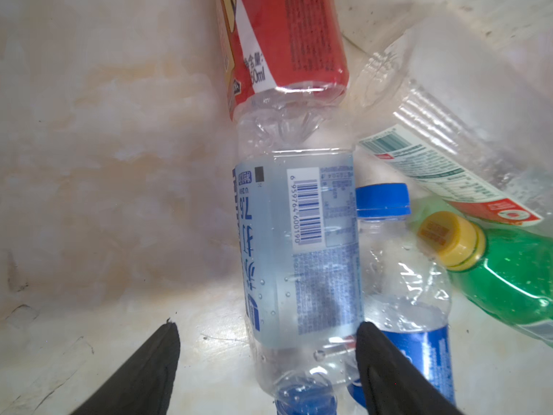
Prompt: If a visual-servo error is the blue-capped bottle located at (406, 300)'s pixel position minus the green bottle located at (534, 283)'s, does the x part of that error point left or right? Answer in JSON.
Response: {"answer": "left"}

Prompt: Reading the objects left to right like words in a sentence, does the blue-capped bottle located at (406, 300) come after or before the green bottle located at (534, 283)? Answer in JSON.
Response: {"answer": "before"}

